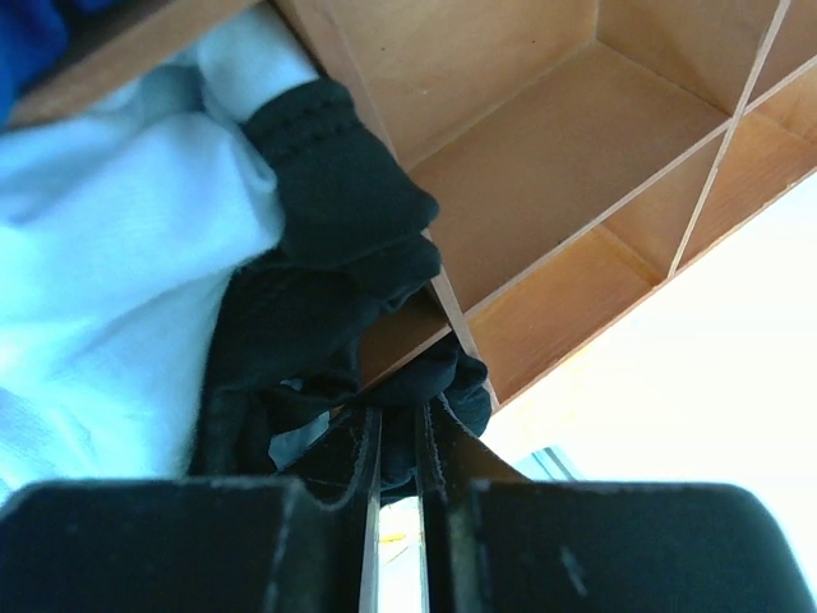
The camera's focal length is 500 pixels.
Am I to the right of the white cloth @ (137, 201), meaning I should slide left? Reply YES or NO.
YES.
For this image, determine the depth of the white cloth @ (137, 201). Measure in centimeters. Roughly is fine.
Approximately 5 cm.
